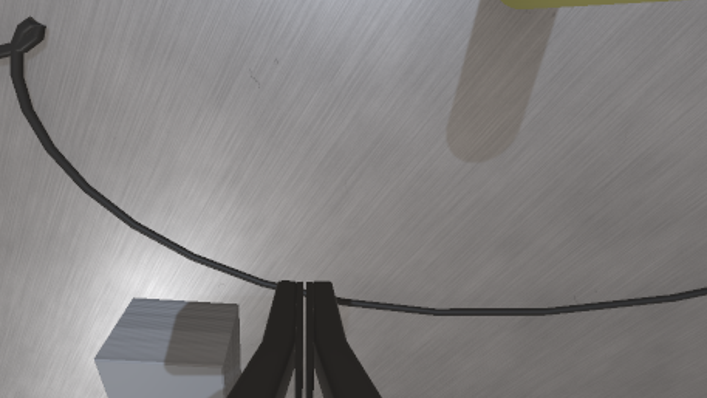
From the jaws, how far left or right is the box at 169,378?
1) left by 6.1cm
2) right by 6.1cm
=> 1) left by 6.1cm
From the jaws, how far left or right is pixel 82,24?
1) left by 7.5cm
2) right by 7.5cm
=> 1) left by 7.5cm
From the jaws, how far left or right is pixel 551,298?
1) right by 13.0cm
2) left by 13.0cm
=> 1) right by 13.0cm
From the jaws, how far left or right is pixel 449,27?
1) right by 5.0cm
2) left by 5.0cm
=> 1) right by 5.0cm
